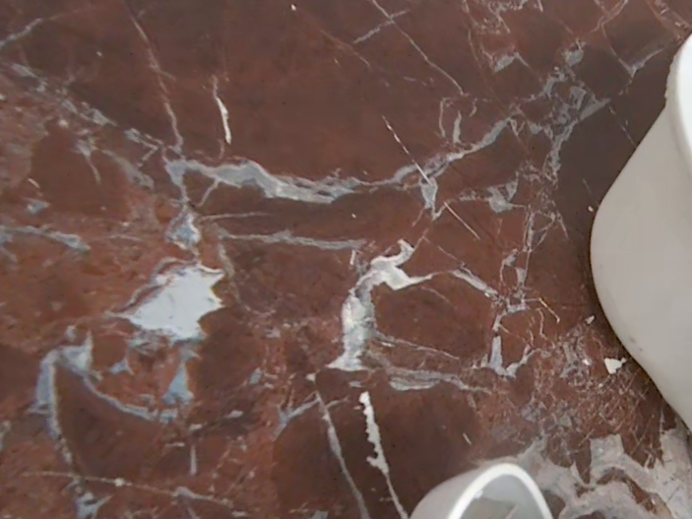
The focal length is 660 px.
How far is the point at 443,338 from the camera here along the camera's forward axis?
17.8 cm

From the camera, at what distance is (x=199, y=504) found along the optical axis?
14.5 centimetres

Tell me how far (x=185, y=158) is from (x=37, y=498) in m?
0.082

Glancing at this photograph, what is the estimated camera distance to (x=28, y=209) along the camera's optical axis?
170 mm

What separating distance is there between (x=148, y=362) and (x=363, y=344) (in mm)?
47

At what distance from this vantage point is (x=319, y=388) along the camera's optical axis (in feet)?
0.535

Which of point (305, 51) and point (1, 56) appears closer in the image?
point (1, 56)

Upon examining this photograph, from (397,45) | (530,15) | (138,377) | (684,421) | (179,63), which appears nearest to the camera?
(138,377)

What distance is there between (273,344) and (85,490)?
4.7 centimetres

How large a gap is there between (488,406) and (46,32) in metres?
0.137

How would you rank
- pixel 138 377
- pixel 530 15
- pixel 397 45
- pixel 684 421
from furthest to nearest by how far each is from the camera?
1. pixel 530 15
2. pixel 397 45
3. pixel 684 421
4. pixel 138 377

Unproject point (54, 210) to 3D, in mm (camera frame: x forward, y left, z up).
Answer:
(171, 59, 8)

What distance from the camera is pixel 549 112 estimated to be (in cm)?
23.6

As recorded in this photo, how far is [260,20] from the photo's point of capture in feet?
0.712

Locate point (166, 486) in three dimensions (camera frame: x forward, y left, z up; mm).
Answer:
(145, 34, -44)

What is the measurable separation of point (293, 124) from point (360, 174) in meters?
0.021

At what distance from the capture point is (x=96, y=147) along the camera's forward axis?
0.597 ft

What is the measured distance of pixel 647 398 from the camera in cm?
18.5

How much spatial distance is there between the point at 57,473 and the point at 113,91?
0.090 m

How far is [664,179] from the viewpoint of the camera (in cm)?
15.4

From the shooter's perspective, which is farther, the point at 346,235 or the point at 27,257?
the point at 346,235

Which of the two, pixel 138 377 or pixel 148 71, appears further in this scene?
pixel 148 71

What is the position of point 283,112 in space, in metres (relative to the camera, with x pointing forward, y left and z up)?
(0.202, 0.014, 0.036)
